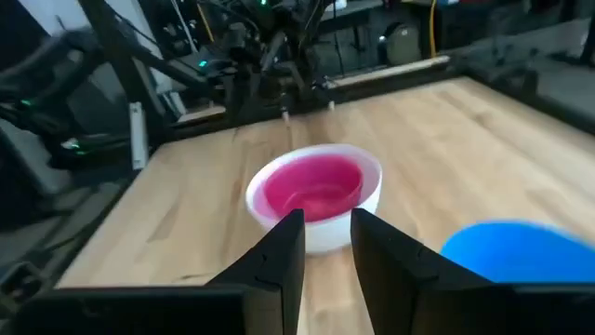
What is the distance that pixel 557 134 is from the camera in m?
0.449

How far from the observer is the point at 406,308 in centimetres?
6.3

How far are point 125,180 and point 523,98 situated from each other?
2.629ft

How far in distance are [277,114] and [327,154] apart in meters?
0.367

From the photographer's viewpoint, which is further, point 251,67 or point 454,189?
point 251,67

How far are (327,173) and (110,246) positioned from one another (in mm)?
333

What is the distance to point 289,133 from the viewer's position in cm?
65.0

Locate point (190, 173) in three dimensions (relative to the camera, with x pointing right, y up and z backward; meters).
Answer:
(-0.212, -0.009, -0.585)

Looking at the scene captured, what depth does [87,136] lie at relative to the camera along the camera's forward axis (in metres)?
0.797

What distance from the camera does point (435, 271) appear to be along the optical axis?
2.43 inches

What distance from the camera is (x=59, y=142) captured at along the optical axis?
76.0 centimetres

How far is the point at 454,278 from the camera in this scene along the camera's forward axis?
0.192ft

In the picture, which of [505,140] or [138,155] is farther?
[138,155]

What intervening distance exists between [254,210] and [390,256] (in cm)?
27.7

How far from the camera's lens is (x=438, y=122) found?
557mm

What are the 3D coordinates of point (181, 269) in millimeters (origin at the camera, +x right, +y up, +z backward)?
(-144, -123, -367)

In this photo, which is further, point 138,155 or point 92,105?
point 92,105
